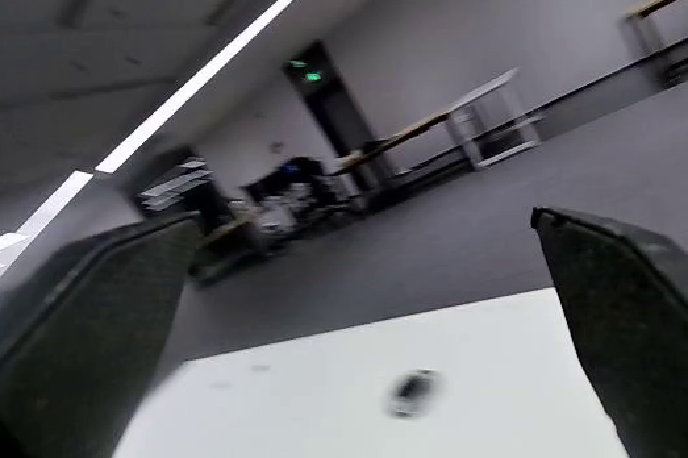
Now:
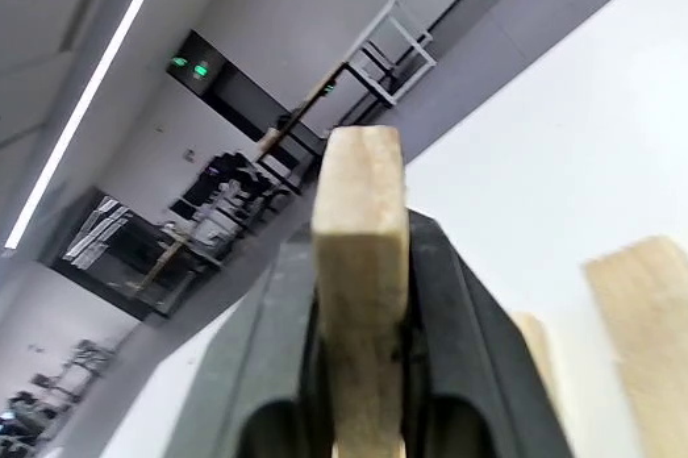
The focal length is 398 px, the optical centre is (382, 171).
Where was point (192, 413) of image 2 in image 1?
on the gripper
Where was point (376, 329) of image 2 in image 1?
out of view
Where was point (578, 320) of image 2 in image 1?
out of view
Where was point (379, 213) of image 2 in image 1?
out of view
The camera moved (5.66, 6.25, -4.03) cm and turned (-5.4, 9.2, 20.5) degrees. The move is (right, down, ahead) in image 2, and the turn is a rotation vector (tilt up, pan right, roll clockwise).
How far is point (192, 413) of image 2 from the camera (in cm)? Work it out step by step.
In image 1: it moves with the camera, so can't triangulate
Depth by eye ~ 5.4 cm
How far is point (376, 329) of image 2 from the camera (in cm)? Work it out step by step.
In image 1: out of view, so can't triangulate
Depth by eye ~ 6.3 cm
